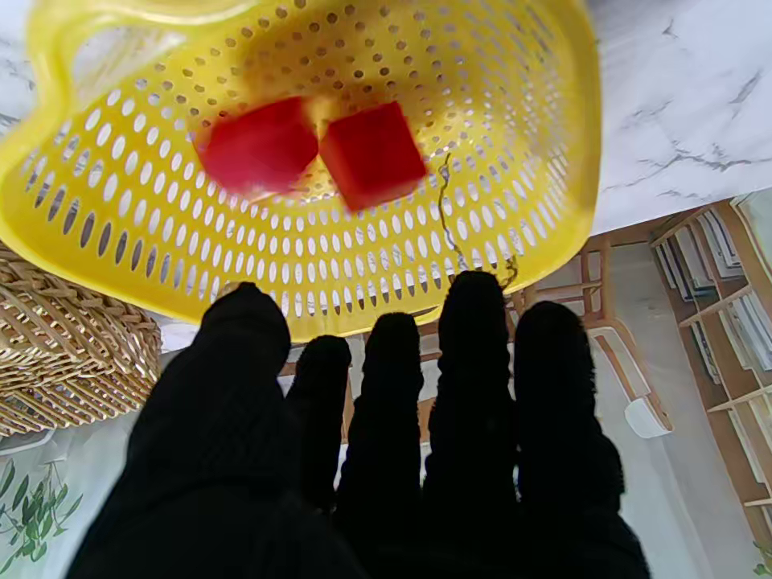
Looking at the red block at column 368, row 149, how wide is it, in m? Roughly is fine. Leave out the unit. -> 0.04
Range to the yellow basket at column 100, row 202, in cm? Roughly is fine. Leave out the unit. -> 15
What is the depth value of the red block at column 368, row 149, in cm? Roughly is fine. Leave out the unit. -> 17
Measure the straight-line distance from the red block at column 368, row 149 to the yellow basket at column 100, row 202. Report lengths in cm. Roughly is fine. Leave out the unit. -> 10
